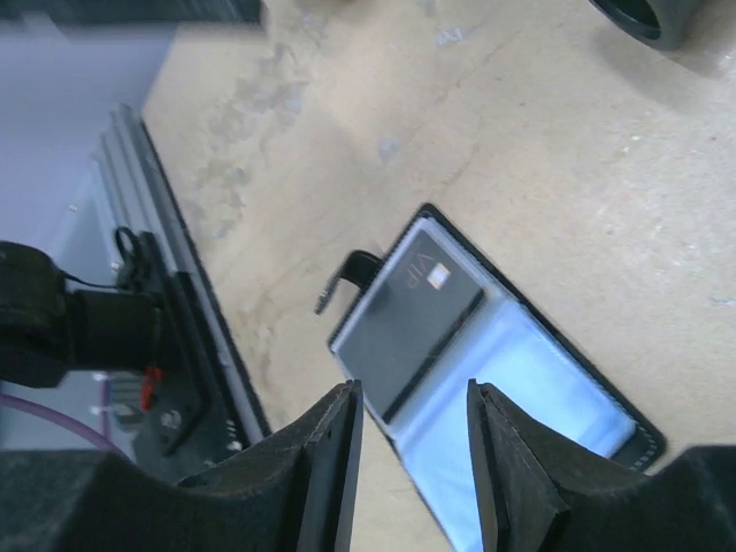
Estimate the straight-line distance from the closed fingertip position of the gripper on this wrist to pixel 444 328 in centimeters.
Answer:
9.3

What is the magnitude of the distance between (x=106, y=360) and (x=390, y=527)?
0.852ft

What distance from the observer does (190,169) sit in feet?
1.500

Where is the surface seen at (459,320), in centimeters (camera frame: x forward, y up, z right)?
(23.0, -2.1, 4.3)

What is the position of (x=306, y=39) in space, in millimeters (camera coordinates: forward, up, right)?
(360, 167, -43)

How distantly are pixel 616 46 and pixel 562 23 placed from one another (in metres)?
0.031

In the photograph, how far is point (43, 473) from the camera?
0.117 feet

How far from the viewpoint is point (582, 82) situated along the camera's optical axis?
0.210 meters

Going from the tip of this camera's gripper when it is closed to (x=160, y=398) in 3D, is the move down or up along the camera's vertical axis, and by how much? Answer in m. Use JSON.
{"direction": "down", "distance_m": 0.069}

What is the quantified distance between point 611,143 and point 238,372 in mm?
285

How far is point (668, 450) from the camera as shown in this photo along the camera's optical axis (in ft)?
0.546

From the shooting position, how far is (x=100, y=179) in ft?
1.937

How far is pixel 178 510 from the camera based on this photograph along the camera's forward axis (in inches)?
1.80

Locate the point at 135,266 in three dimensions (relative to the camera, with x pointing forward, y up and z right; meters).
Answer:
(0.472, 0.009, -0.208)

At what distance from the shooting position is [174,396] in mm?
398

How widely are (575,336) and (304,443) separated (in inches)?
5.58

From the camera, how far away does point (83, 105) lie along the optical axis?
0.582m

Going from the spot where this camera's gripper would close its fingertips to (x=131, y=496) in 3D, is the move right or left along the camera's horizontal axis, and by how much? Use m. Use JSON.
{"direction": "left", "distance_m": 0.033}

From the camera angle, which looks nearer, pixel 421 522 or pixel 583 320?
pixel 583 320

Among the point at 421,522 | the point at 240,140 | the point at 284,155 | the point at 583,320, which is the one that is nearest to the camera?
the point at 583,320

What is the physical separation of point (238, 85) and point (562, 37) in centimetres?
28.0

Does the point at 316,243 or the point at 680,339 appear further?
the point at 316,243

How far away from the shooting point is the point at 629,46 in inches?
7.76

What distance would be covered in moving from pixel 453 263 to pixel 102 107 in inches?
20.56

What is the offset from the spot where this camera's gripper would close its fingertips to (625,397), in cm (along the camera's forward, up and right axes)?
(3.3, -1.8, 8.4)

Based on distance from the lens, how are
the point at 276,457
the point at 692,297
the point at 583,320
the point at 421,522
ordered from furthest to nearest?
1. the point at 421,522
2. the point at 583,320
3. the point at 692,297
4. the point at 276,457

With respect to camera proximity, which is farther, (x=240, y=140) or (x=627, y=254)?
(x=240, y=140)
